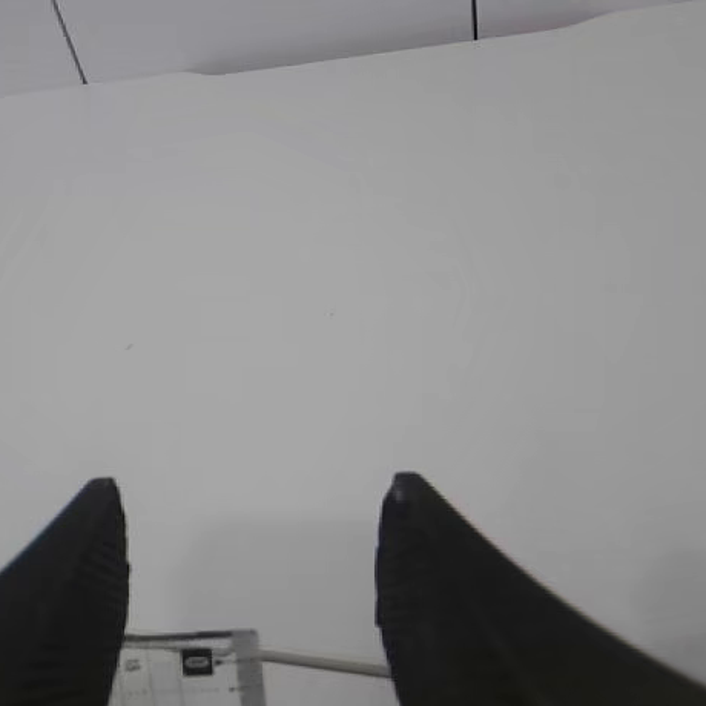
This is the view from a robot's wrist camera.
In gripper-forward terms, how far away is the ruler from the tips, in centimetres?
about 9 centimetres

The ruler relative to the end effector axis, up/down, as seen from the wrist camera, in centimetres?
down: 15 centimetres

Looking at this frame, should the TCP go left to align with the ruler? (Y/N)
Y

